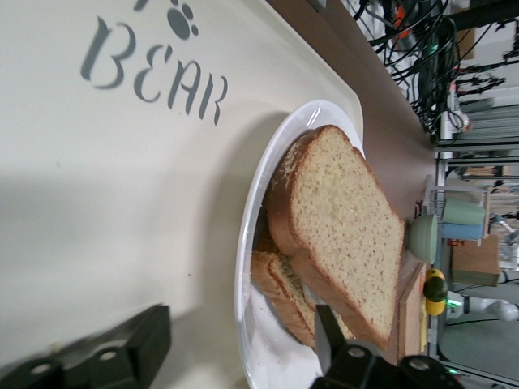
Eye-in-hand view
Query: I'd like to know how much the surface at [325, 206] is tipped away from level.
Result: About 17°.
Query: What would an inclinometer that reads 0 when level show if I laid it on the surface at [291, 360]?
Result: About 26°.
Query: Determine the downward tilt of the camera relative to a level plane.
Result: About 34°.
